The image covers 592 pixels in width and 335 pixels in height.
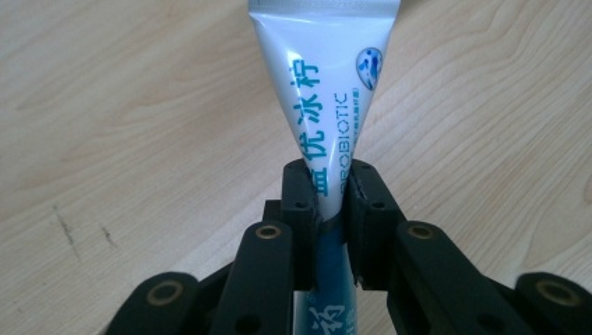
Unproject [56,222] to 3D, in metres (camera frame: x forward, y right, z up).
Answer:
(0.192, -0.153, -0.035)

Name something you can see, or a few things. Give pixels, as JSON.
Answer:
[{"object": "tube", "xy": [321, 98]}]

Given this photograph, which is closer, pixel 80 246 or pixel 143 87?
pixel 80 246

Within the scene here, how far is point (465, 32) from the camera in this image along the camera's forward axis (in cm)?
21.2

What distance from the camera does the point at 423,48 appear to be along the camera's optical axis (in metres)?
0.211

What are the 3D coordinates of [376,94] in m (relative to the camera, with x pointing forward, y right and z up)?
(0.204, 0.054, 0.050)

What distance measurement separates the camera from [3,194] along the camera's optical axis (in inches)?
7.80

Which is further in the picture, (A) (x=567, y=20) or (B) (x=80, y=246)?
(A) (x=567, y=20)

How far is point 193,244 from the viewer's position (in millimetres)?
184

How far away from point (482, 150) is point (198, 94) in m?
0.190

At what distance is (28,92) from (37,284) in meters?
0.134

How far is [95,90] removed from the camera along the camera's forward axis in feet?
0.704

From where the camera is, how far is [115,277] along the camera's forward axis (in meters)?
0.182

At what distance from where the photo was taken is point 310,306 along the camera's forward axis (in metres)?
0.094

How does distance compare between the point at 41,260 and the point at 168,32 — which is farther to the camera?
the point at 168,32

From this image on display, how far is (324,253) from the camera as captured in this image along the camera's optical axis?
94mm

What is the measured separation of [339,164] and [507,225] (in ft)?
0.490

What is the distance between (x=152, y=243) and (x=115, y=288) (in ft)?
0.108
